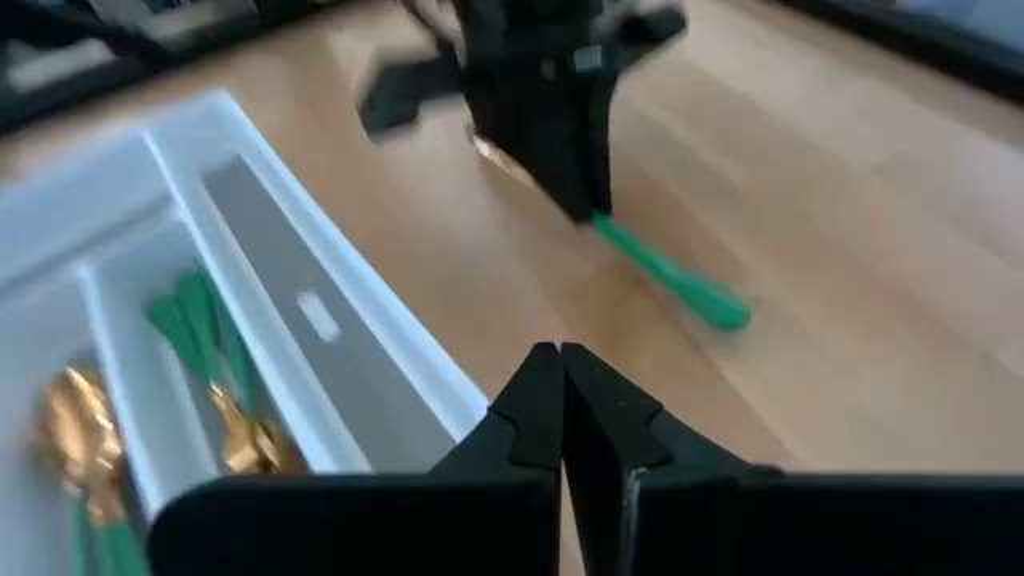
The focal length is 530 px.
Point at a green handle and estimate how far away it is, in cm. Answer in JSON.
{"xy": [706, 296], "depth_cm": 24.9}
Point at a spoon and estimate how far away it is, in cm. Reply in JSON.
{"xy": [80, 439], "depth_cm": 22.6}
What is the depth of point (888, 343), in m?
0.227
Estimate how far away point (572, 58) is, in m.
0.240
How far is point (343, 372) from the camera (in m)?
0.265
